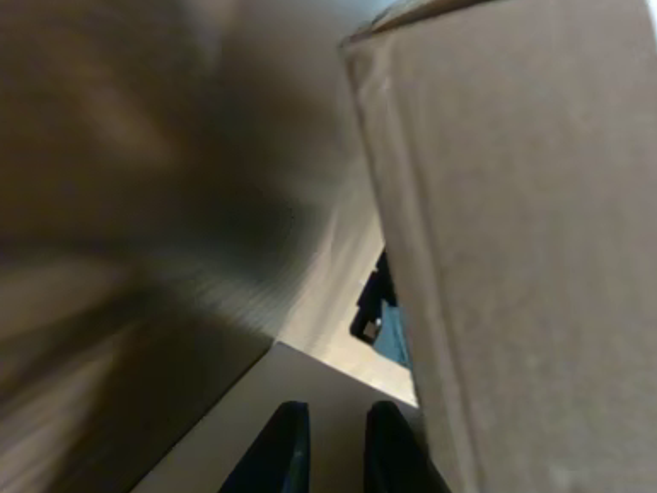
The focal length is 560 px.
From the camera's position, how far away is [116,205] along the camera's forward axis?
0.077 m

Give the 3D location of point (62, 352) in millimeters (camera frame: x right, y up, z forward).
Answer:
(-38, -15, 79)

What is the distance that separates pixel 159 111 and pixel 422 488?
0.060 metres

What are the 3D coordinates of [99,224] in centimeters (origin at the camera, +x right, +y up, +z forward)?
(-3.1, 0.3, 7.5)

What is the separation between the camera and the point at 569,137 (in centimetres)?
8.1

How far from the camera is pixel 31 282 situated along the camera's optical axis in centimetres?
6.6

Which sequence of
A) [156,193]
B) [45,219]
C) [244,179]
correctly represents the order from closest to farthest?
1. [45,219]
2. [156,193]
3. [244,179]

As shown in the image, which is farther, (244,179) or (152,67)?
(244,179)

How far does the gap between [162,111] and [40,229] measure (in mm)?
24

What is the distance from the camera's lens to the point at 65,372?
0.268 feet

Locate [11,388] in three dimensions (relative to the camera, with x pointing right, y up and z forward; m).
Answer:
(-0.040, -0.018, 0.071)

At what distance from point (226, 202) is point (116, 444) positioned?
0.054 m

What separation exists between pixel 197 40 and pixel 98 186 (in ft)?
0.084

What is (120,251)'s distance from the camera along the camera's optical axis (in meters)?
0.083

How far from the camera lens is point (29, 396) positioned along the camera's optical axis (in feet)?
0.249

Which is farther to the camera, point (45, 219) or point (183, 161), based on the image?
point (183, 161)

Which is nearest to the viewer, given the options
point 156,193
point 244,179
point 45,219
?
point 45,219

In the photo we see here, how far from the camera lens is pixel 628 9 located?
0.247ft

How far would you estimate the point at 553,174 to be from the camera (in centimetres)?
8.2

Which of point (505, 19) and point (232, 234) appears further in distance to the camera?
point (232, 234)

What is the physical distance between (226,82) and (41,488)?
0.239 feet

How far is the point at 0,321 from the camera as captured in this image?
6.4cm

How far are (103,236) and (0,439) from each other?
30mm
